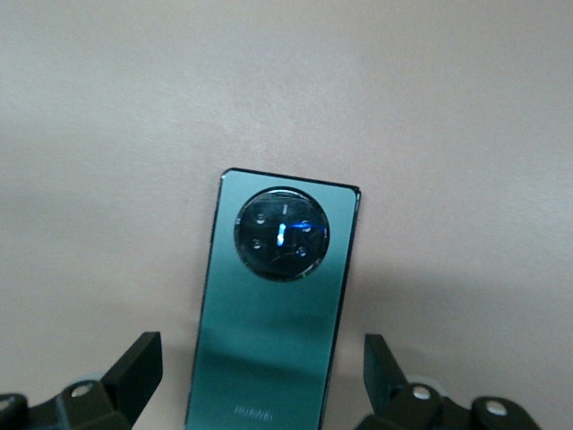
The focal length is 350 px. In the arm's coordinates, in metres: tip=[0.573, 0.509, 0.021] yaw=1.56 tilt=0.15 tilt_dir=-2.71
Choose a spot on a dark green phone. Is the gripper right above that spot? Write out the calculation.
Dark green phone: at (273, 314)
Going straight down, the gripper lands at: (268, 335)
Gap right in the picture: about 0.003 m
Gap up in the picture: about 0.011 m
Picture right, in the arm's axes = (cos(yaw), sin(yaw)) = (cos(1.56), sin(1.56)) = (0.011, 1.000)
Picture up, in the arm's axes = (-sin(yaw), cos(yaw)) = (-1.000, 0.011)
Move = gap right * picture right + gap up * picture up = 0.003 * (0.011, 1.000) + 0.011 * (-1.000, 0.011) = (-0.011, 0.003) m
New position = tip + move = (0.573, 0.509) + (-0.011, 0.003) = (0.562, 0.512) m
Length of the move = sqrt((-0.011)^2 + 0.003^2) = 0.011 m
Lined up (within 0.02 m)? 0.011 < 0.02, so yes
